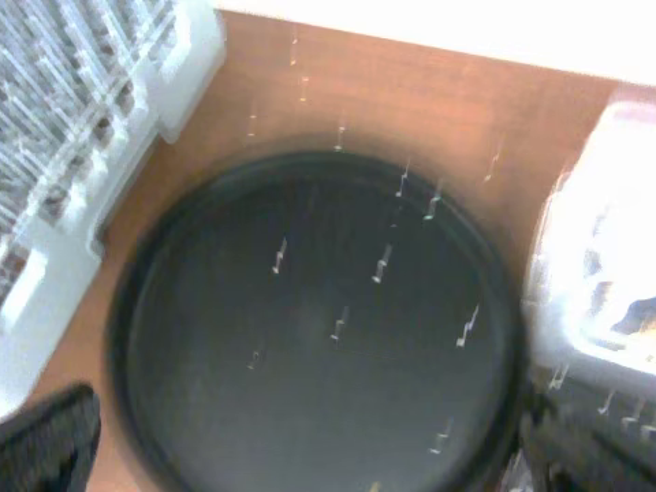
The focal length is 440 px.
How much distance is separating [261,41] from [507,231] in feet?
1.217

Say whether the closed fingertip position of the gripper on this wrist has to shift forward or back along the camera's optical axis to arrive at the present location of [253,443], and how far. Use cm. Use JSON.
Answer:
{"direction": "forward", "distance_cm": 25.9}

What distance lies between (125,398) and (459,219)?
337 mm

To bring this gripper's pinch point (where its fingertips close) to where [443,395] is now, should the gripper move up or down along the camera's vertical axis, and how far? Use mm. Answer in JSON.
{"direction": "down", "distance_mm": 87}

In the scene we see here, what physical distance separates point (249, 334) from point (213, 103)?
28.0 centimetres

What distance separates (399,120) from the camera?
0.485 m

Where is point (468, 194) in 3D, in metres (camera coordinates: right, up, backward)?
(0.138, 0.050, -0.443)

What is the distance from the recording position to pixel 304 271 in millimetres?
415

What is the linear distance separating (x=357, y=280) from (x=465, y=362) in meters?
0.114

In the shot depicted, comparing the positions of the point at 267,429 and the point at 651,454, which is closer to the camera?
the point at 651,454

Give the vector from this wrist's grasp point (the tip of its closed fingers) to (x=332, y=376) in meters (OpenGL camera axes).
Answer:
(0.008, -0.075, -0.278)

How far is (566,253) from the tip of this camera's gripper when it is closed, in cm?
27.9

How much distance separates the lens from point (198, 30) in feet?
1.640

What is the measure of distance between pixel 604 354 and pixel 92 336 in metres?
0.419

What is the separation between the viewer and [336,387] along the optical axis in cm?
36.9

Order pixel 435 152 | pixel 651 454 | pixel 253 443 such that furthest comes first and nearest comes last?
pixel 435 152 > pixel 253 443 > pixel 651 454

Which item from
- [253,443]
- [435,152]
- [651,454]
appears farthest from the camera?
[435,152]

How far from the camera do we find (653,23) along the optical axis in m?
0.469

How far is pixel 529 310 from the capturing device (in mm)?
384

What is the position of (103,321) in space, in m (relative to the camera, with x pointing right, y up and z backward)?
(-0.211, -0.071, -0.406)

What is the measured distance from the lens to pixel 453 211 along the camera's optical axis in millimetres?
431

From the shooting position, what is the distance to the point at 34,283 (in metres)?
0.362

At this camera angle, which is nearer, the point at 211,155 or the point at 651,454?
the point at 651,454

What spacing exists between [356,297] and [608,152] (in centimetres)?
29.6

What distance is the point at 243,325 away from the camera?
0.396 metres

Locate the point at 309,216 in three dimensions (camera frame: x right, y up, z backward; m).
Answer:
(-0.019, 0.029, -0.438)

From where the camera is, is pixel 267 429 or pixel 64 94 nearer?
pixel 267 429
